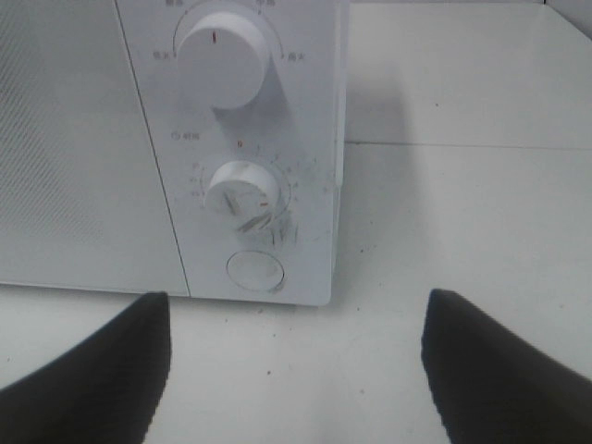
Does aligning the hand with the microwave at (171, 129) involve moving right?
No

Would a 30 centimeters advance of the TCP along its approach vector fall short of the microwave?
No

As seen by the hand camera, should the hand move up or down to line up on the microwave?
Up in the wrist-cam view.

